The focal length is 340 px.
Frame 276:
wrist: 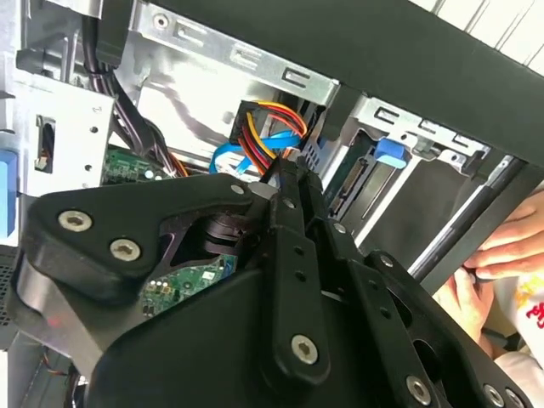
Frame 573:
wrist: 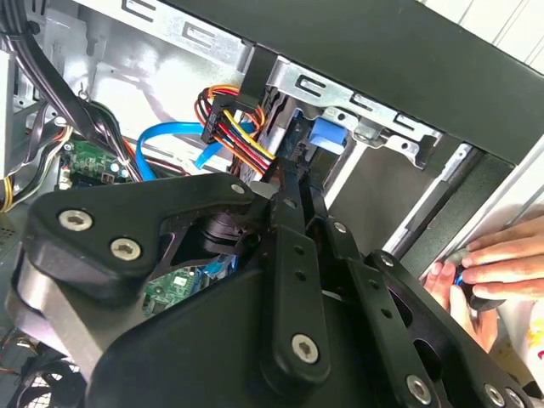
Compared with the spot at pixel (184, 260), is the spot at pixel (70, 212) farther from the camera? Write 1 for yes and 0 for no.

0

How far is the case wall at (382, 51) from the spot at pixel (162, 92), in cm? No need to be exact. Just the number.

22

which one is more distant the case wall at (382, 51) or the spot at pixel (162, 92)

spot at pixel (162, 92)

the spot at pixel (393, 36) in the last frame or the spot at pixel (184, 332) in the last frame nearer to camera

spot at pixel (184, 332) in the last frame

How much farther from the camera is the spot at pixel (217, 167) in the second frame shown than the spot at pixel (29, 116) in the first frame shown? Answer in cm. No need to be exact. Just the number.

17

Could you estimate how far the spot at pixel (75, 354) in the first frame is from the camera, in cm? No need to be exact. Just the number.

6

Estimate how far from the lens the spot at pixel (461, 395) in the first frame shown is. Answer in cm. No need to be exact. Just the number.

8

